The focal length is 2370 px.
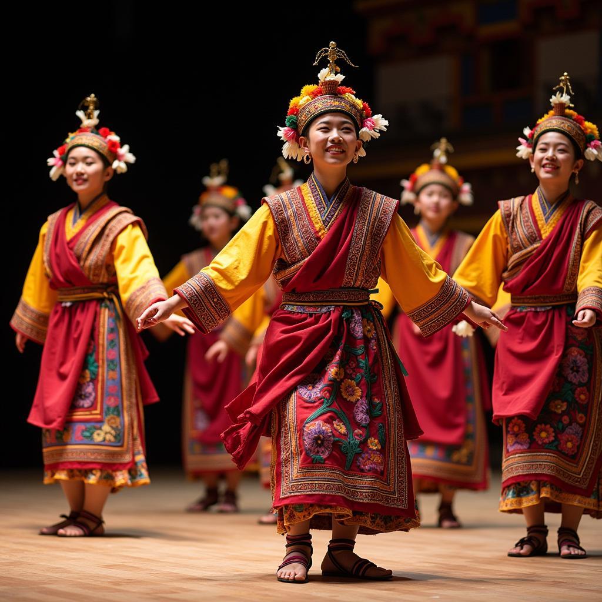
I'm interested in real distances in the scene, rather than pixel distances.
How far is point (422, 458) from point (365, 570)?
3957 millimetres

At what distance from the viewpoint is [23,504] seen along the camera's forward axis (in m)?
10.8

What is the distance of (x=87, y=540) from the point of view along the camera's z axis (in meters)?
8.01

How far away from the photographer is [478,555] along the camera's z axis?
24.8 ft

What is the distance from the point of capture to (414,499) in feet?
21.0

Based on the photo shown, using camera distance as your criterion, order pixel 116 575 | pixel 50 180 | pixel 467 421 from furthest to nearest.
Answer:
1. pixel 50 180
2. pixel 467 421
3. pixel 116 575

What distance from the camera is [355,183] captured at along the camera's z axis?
19.8 metres

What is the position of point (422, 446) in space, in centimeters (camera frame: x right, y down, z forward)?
(52, 63, 1025)

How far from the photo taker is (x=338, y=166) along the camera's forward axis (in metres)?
6.62

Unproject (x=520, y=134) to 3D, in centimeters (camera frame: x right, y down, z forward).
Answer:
(164, -124, 1769)

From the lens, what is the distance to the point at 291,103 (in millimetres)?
6906

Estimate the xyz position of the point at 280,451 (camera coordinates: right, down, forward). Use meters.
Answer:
(-0.06, 0.40, 6.30)

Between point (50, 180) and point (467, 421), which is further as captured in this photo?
point (50, 180)

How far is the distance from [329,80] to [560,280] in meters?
1.30

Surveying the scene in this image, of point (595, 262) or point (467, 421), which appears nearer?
point (595, 262)

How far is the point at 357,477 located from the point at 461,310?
0.68 meters

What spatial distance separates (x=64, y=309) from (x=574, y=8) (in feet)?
33.9

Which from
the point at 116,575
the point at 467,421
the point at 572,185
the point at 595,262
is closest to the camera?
the point at 116,575

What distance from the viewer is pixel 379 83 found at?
20.7m

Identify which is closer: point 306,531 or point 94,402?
point 306,531

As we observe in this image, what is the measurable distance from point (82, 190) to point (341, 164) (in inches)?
86.3

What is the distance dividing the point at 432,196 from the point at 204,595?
5192mm

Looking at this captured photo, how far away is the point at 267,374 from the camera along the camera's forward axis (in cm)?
643
